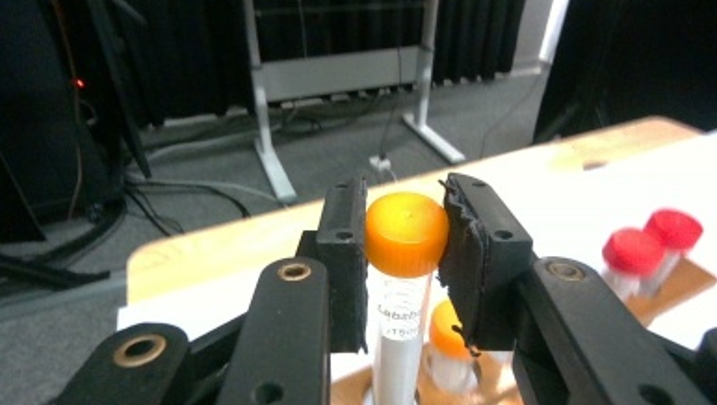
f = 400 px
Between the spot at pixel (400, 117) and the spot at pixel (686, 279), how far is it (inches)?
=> 76.8
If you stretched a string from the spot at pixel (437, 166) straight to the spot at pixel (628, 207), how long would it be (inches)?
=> 51.0
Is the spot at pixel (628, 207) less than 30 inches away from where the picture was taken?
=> Yes.
